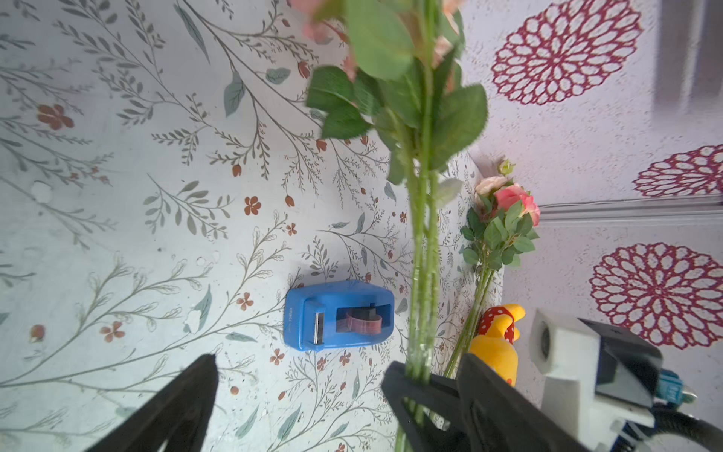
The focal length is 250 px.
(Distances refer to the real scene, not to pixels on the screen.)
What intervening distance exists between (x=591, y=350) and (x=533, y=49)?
1.394 ft

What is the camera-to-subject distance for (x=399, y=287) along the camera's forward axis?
347 millimetres

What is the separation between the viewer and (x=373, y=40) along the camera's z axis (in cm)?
13.3

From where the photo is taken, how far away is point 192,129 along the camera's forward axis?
189 mm

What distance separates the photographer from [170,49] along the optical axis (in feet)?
0.59

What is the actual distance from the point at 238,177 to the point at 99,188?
8.5 cm

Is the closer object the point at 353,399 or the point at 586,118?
the point at 353,399

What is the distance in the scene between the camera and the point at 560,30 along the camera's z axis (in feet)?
1.15

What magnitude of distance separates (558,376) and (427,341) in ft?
0.23

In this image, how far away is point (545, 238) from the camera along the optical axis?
712mm

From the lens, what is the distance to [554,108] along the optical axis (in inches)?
17.83

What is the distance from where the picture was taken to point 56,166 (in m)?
0.14

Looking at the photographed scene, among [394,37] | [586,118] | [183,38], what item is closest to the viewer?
[394,37]

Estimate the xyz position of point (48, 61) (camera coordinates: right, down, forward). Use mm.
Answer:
(-168, -87, 143)

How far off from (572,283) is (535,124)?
1.346ft

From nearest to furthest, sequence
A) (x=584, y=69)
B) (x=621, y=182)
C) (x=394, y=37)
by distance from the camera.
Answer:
(x=394, y=37)
(x=584, y=69)
(x=621, y=182)

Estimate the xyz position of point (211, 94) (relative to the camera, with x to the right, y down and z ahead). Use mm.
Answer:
(-103, -95, 198)

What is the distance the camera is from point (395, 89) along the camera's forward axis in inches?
5.78

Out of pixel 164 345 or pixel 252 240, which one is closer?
pixel 164 345

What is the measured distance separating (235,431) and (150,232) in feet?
0.53

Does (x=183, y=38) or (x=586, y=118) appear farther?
(x=586, y=118)

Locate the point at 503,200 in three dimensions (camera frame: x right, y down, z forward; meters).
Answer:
(0.334, -0.046, 0.526)

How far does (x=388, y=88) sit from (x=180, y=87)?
15.1cm
